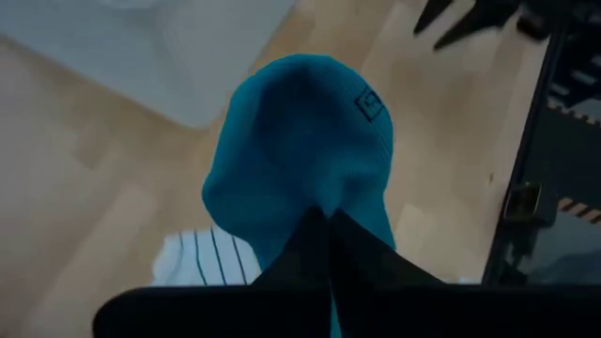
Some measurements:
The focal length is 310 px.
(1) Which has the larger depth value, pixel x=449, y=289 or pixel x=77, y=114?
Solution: pixel x=77, y=114
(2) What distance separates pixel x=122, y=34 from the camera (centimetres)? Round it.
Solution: around 21 centimeters
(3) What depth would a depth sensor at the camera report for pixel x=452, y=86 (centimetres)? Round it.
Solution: around 45 centimeters
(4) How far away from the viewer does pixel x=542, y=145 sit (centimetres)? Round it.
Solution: around 44 centimeters
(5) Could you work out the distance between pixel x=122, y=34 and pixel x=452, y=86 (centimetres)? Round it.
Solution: around 42 centimeters
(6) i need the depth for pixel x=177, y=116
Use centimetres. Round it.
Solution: around 35 centimeters
